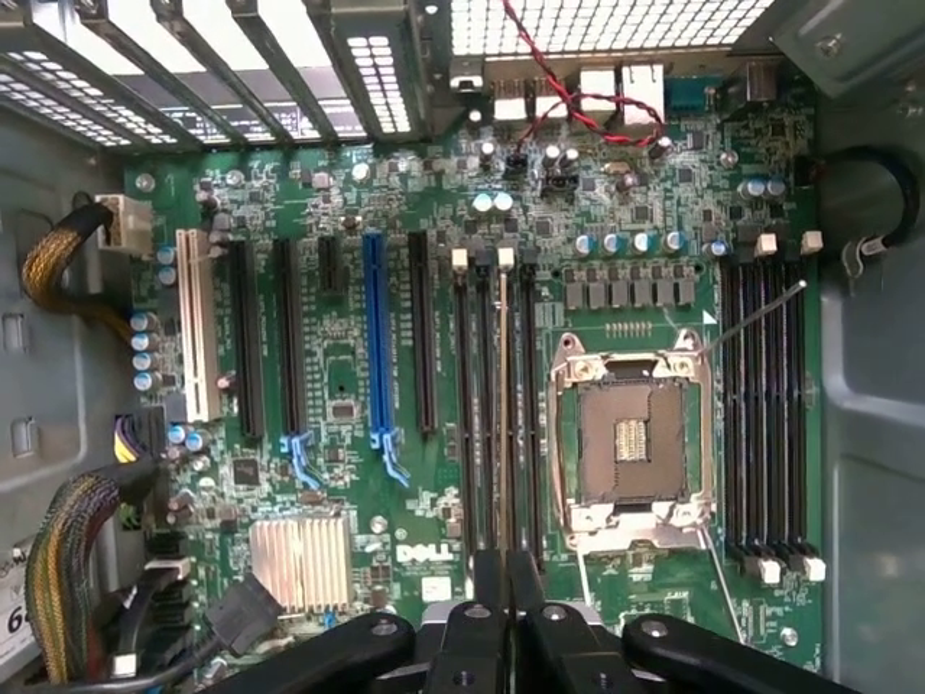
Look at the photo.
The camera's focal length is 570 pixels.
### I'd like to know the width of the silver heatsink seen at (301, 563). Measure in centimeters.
About 4.5 centimeters across.

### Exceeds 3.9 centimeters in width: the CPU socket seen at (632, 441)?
yes

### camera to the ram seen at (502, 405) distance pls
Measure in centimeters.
That's 25.9 centimeters.

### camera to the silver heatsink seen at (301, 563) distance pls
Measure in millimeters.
About 266 millimeters from the camera.

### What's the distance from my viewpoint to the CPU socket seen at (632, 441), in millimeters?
270 millimeters or so.

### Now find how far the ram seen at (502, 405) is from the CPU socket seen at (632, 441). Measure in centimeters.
Estimated: 6.6 centimeters.

